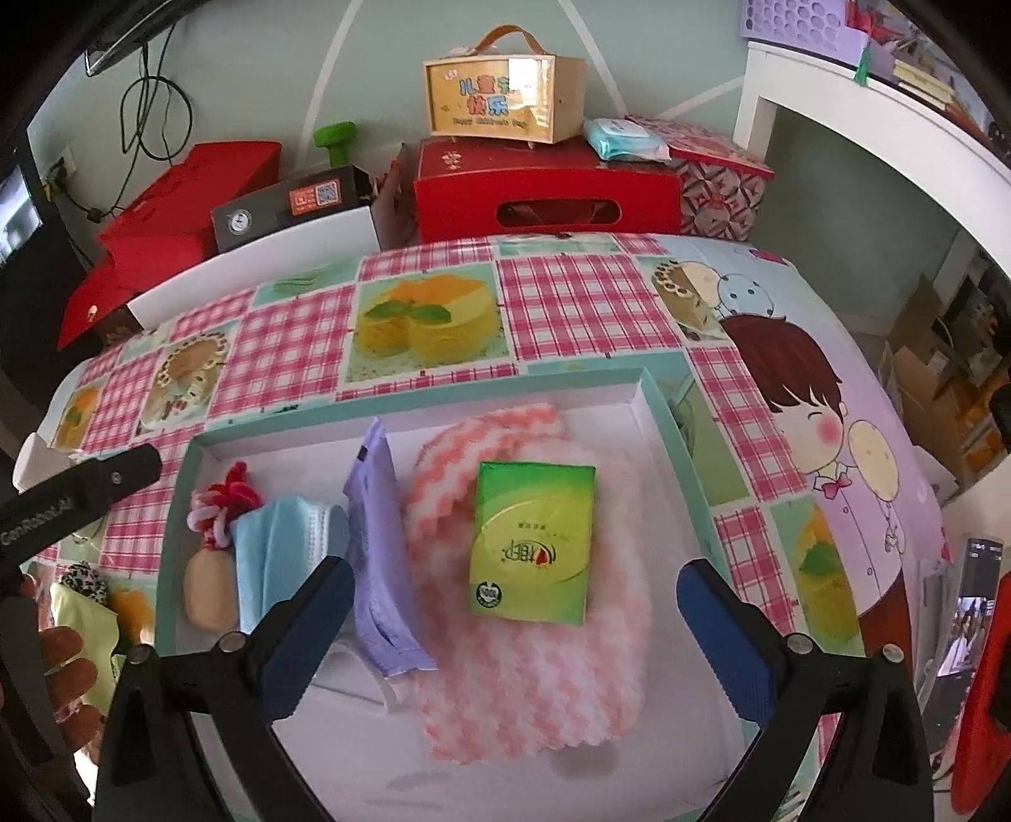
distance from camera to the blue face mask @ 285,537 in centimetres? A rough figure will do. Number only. 17
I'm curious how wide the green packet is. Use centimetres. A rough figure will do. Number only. 5
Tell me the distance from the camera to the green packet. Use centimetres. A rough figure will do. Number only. 15
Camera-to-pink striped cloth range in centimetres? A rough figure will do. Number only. 15
